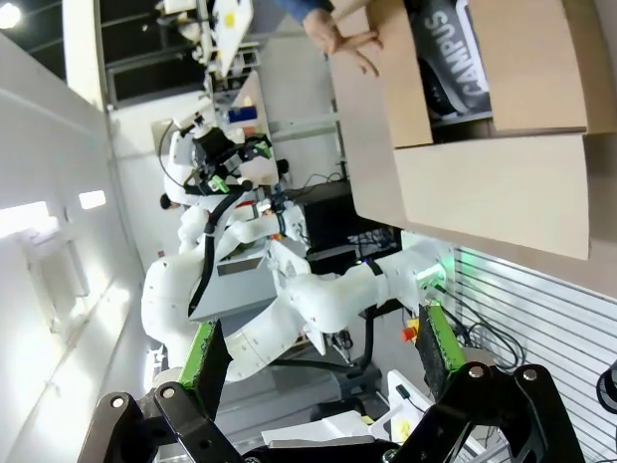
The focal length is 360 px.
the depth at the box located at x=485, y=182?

That's 14.7 in.

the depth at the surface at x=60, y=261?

That's 94.3 in.

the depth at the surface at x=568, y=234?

That's 10.8 in.

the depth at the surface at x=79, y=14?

That's 118.7 in.

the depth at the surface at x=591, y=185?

That's 12.9 in.

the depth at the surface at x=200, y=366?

That's 4.3 in.

